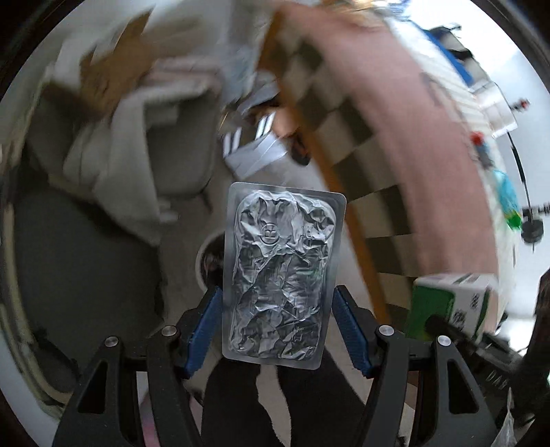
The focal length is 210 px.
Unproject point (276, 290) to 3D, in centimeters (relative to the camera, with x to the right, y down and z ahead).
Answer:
(0.0, 3.2, 11.5)

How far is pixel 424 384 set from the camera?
0.052 meters

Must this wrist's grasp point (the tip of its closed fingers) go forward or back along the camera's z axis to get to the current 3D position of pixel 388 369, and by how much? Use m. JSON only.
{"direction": "back", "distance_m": 0.078}

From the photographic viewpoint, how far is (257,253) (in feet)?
0.379

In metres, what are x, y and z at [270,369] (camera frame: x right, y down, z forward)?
(-0.030, 0.668, 0.877)

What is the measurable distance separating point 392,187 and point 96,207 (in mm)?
629

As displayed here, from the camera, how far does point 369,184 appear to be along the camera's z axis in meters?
0.315

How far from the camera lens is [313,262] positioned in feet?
0.379

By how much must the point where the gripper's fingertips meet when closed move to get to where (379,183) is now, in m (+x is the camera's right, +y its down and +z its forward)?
(0.157, -0.110, 0.158)

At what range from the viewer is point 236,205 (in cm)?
11.7

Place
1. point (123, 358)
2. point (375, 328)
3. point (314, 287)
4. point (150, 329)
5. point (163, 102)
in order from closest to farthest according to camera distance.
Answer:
point (123, 358) < point (375, 328) < point (314, 287) < point (163, 102) < point (150, 329)

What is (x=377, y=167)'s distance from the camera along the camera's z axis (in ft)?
0.911

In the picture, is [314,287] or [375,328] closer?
[375,328]

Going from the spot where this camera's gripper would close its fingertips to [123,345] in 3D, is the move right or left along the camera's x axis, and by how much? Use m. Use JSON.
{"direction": "left", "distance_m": 0.063}

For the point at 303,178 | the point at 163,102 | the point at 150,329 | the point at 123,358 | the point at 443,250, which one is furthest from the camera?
the point at 303,178

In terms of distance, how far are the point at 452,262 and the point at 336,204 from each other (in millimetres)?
296

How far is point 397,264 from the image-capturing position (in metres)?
0.323

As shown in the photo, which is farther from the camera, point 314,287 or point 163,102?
point 163,102

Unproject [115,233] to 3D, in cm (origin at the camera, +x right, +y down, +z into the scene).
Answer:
(-45.2, 0.4, 46.8)

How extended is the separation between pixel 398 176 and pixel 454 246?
0.166 metres

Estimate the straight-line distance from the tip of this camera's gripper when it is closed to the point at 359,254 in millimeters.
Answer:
345

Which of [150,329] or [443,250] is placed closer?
[443,250]

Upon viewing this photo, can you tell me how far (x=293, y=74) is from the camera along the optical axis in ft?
1.128

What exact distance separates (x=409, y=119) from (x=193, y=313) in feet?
1.270

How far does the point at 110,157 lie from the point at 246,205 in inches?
16.74

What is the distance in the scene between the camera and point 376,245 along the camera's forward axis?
36.6 centimetres

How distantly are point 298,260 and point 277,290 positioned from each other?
2.1cm
